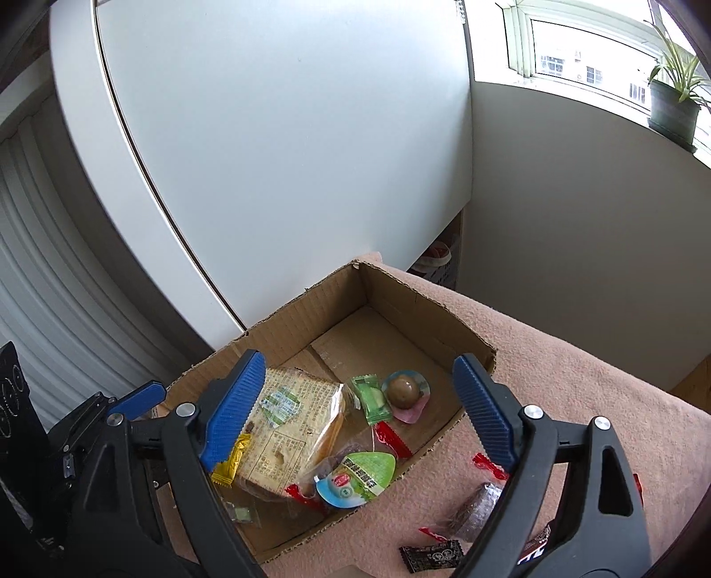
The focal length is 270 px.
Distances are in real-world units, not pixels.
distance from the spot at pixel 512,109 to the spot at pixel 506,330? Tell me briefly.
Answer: About 49.7 cm.
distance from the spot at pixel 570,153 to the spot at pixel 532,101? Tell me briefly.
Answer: About 13.6 cm.
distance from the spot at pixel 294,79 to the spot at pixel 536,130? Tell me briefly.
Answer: About 51.5 cm.
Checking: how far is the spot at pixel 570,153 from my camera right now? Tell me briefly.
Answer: Around 40.0 cm.
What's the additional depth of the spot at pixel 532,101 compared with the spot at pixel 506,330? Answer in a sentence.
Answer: My estimate is 14.3 cm.
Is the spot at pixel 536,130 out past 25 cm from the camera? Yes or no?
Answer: Yes.
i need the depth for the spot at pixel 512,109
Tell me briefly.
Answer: Depth: 43.6 cm.
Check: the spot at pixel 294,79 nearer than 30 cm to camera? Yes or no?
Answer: Yes.
